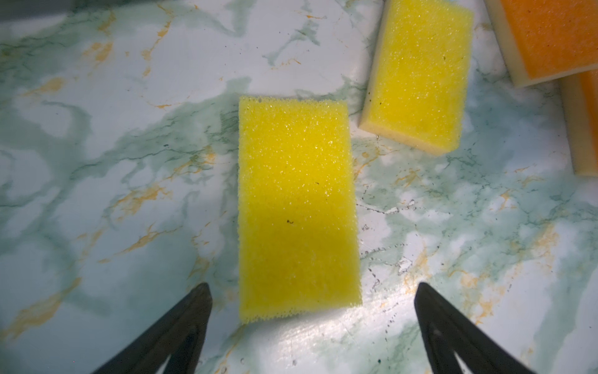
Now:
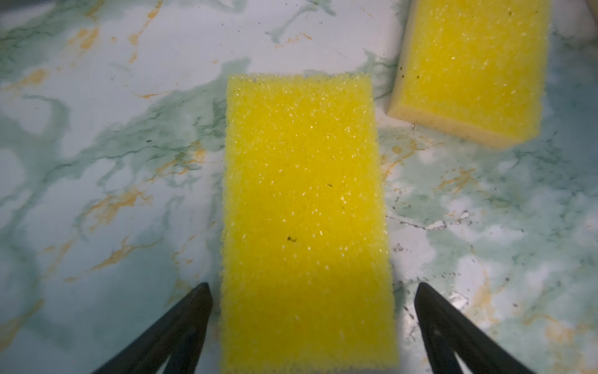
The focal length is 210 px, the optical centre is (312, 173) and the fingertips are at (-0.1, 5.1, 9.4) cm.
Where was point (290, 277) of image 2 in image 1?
[289, 248]
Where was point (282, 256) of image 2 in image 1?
[283, 234]
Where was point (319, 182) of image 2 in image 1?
[309, 180]
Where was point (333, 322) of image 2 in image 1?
[319, 278]
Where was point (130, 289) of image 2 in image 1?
[157, 266]
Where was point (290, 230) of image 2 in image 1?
[288, 215]
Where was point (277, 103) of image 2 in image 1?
[277, 120]
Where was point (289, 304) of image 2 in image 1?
[288, 267]
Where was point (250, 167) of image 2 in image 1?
[258, 169]
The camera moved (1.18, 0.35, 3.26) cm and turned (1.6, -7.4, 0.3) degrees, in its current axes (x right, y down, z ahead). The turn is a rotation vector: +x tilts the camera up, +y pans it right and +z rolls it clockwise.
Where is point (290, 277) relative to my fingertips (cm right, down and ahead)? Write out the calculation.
Same point in image 1: (289, 248)
Lens distortion: small
With the camera's turn undone = (289, 248) rotated by (-1.6, 7.4, -0.3) degrees = (317, 254)
Disparity in x = 317 - 290 = 27 px
Pixels from centre = 317 - 312 = 5 px
Depth = (focal length × move right - pixels from centre × move ahead) / disparity = (210 × 1.18 - 5 × 3.26) / 27 = (247.8 - 16.3) / 27 = 231.5 / 27 = 8.6 cm
Right of the camera ≈ -0.9 cm
Down from the camera ≈ 4.0 cm
Offset = (right, down, depth) - fingertips = (-0.9, 4.0, 8.6) - (-0.1, 5.1, 9.4) = (-0.8, -1.1, -0.8) cm
Is that point where the fingertips would close? maybe
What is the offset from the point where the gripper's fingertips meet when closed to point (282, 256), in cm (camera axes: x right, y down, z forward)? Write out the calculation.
Same point in image 1: (283, 234)
Lens distortion: small
With the camera's turn undone = (283, 234) rotated by (-1.6, 7.4, -0.3) degrees = (311, 240)
Disparity in x = 311 - 282 = 29 px
Pixels from centre = 311 - 312 = -1 px
Depth = (focal length × move right - pixels from centre × move ahead) / disparity = (210 × 1.18 - (-1) × 3.26) / 29 = (247.8 - (-3.26)) / 29 = 251.06 / 29 = 8.7 cm
Right of the camera ≈ -1.2 cm
Down from the camera ≈ 3.2 cm
Offset = (right, down, depth) - fingertips = (-1.2, 3.2, 8.7) - (-0.1, 5.1, 9.4) = (-1.1, -1.9, -0.7) cm
Is that point where the fingertips would close? no
